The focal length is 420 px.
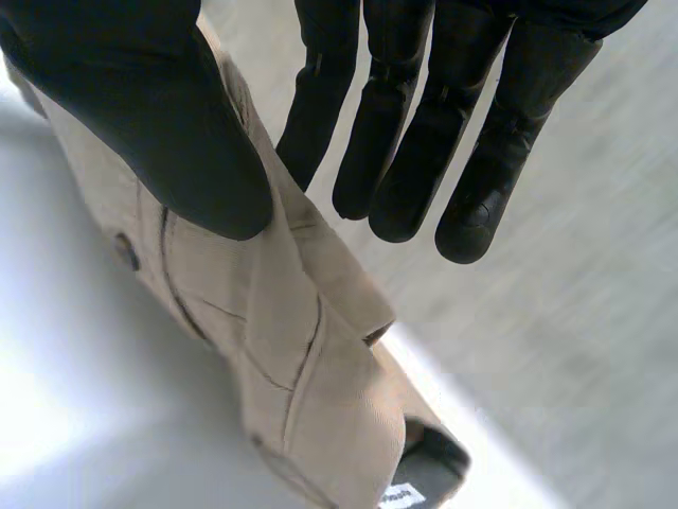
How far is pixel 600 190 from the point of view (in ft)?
1.840

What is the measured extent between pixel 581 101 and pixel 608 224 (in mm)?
174

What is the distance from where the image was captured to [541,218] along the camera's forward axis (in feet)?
1.934

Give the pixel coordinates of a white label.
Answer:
[405, 494]

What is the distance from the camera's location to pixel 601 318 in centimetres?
55.7

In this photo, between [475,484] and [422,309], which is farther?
[422,309]

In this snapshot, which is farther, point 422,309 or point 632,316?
point 422,309

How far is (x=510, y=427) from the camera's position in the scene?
0.600 metres

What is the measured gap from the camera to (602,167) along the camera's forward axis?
1.838ft

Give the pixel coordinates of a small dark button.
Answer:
[128,251]

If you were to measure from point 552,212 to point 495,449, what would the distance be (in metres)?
0.352

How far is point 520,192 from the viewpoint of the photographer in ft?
1.975

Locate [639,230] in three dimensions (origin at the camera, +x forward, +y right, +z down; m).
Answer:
(0.542, 0.398, -0.027)

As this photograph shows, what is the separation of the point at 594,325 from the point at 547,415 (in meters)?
0.142

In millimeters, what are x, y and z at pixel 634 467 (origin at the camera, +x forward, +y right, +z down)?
(538, 388, 281)

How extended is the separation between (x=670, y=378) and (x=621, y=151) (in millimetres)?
299

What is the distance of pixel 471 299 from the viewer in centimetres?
62.6

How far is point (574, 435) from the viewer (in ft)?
1.858
